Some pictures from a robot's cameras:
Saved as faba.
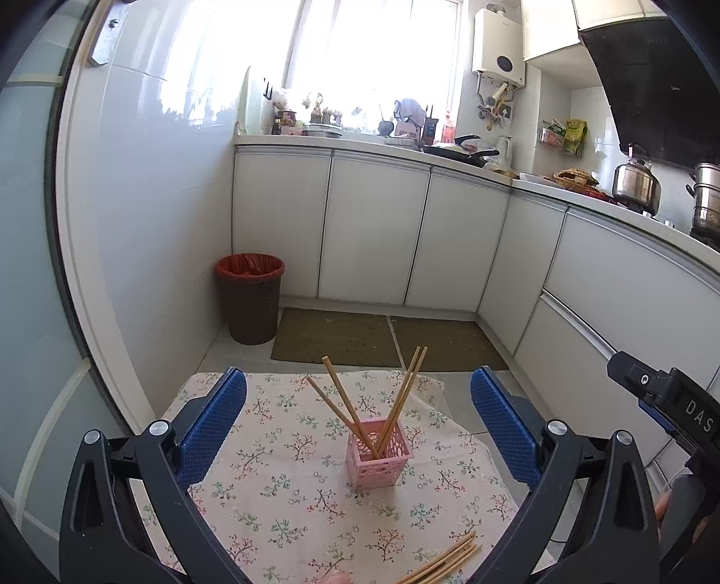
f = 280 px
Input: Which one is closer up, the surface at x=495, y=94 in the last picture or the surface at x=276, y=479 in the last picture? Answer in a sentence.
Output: Depth-wise, of the surface at x=495, y=94 in the last picture and the surface at x=276, y=479 in the last picture, the nearer is the surface at x=276, y=479 in the last picture.
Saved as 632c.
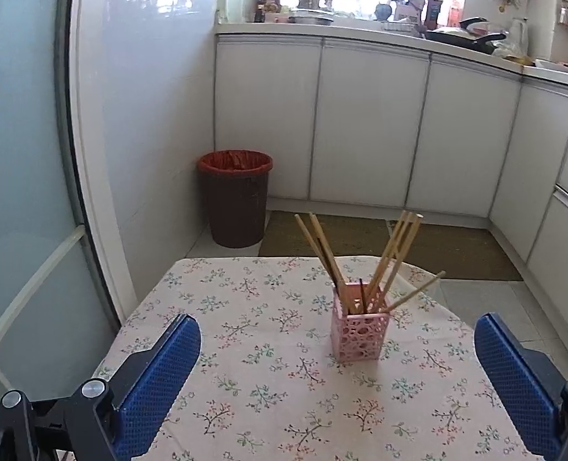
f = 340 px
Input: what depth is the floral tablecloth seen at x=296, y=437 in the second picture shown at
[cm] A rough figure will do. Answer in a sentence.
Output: Measured from the camera, the floral tablecloth seen at x=296, y=437 in the second picture shown is 37 centimeters away.
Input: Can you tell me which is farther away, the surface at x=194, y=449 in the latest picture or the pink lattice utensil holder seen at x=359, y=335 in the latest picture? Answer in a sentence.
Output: For the surface at x=194, y=449 in the latest picture versus the pink lattice utensil holder seen at x=359, y=335 in the latest picture, the deeper object is the pink lattice utensil holder seen at x=359, y=335 in the latest picture.
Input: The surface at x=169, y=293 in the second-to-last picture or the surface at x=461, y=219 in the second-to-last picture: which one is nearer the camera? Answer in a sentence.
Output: Comparing the surface at x=169, y=293 in the second-to-last picture with the surface at x=461, y=219 in the second-to-last picture, the nearer to the camera is the surface at x=169, y=293 in the second-to-last picture.
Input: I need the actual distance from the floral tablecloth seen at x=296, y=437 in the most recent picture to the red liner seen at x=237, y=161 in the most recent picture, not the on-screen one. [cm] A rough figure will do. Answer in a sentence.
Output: Measured point to point, the floral tablecloth seen at x=296, y=437 in the most recent picture and the red liner seen at x=237, y=161 in the most recent picture are 106 centimeters apart.
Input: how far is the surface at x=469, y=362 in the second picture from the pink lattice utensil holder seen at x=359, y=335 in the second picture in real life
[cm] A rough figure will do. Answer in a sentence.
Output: A straight line from the pink lattice utensil holder seen at x=359, y=335 in the second picture to the surface at x=469, y=362 in the second picture would be 20 centimeters long.
